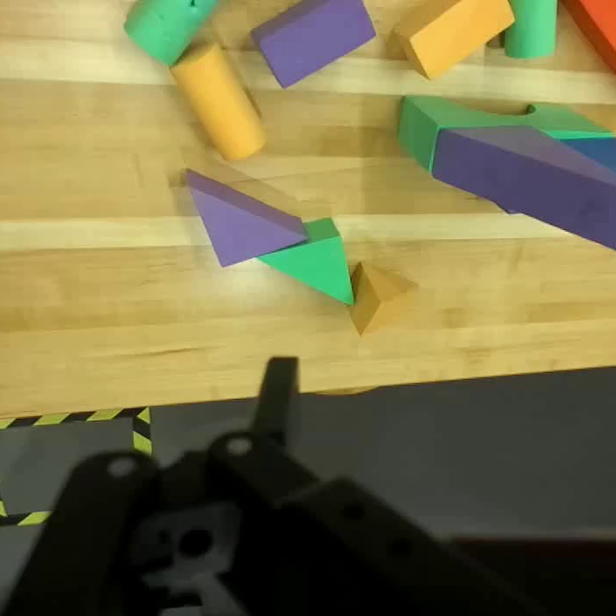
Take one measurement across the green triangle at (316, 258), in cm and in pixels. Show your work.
Physical size ≈ 5.5 cm
Edges: (303, 283), (334, 225)
Apparent size = √((334 − 303)² + (283 − 225)²) = 66 px
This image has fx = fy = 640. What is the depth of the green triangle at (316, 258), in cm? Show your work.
Distance from the camera = focal length × physical size / apparent size = 640 × 5.5 / 66 = 53.3 cm
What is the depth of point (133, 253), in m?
0.522
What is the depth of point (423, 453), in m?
2.084
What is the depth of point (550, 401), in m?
2.107
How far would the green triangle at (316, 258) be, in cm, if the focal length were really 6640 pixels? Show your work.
Distance from the camera = focal length × physical size / apparent size = 6640 × 5.5 / 66 = 553.3 cm
